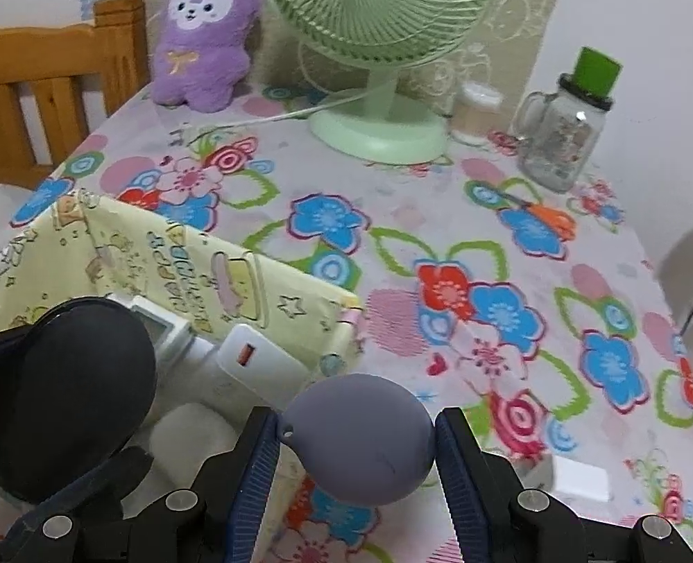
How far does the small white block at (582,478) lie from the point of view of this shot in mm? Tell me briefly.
The small white block at (582,478) sits about 201 millimeters away.
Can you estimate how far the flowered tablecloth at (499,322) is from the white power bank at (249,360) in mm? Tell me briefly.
roughly 212 millimeters
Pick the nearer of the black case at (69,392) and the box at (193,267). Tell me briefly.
Closer: the black case
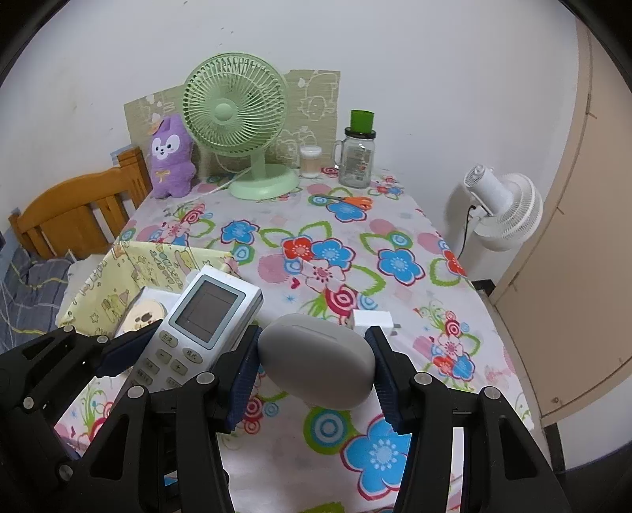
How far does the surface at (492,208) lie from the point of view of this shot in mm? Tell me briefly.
The surface at (492,208) sits about 578 millimeters away.
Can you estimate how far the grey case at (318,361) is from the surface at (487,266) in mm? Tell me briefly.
roughly 1357 millimeters
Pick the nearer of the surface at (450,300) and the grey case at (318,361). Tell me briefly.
Closer: the grey case at (318,361)
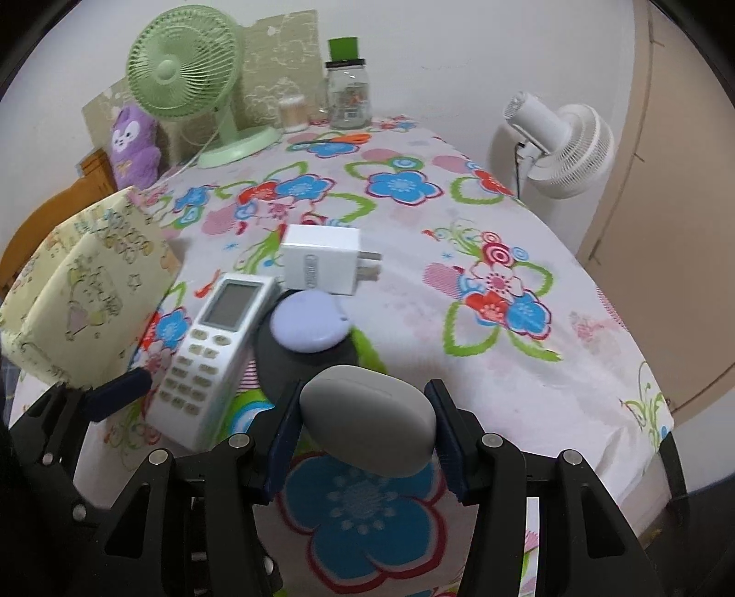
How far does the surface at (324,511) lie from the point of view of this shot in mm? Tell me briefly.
The surface at (324,511) sits about 107 millimeters away.
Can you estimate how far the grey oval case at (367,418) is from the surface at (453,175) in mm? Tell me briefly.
roughly 302 millimeters
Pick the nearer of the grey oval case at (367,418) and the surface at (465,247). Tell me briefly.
Closer: the grey oval case at (367,418)
